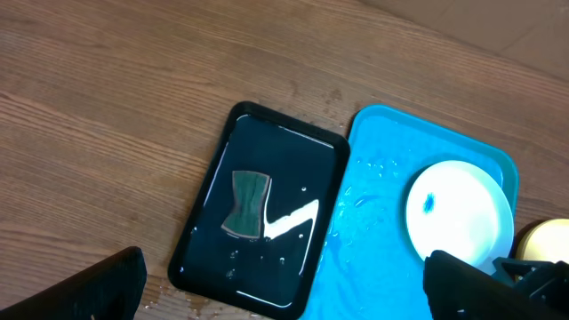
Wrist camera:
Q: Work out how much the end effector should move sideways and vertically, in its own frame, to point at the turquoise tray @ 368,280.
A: right 12.4 cm, down 27.9 cm
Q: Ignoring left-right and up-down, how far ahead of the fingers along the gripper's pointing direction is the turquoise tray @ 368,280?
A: about 23.8 cm
